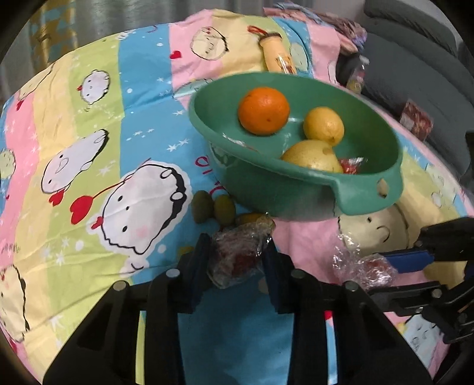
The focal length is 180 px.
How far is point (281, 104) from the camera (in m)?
0.194
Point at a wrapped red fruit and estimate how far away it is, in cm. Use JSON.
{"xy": [238, 256], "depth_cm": 10.5}
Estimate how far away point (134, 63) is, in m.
0.268
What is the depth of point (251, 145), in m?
0.210
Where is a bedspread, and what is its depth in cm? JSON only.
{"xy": [139, 118], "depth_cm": 28.0}
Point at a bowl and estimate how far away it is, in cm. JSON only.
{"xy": [367, 189], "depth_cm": 8.0}
